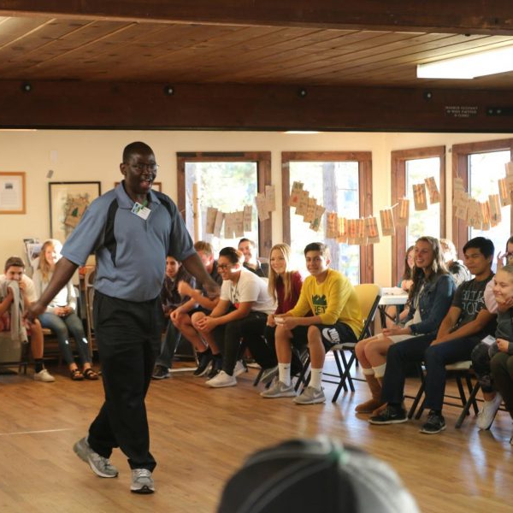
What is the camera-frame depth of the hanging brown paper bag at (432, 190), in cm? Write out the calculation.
Opposite edges: (429, 176), (436, 203)
Real size parallel to the image plane ≈ 25.5 cm
Size in pixels = √((436 - 429)² + (203 - 176)²) = 28 px
Focal length ≈ 1020 px
Distance from the camera = focal length × real size / size in pixels = 1020 × 25.5 / 28 = 928.9 cm
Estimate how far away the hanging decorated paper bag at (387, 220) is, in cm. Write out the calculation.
Opposite edges: (385, 208), (389, 235)
Real size parallel to the image plane ≈ 28.8 cm
Size in pixels = √((389 - 385)² + (235 - 208)²) = 27 px
Distance from the camera = focal length × real size / size in pixels = 1020 × 28.8 / 27 = 1088.0 cm
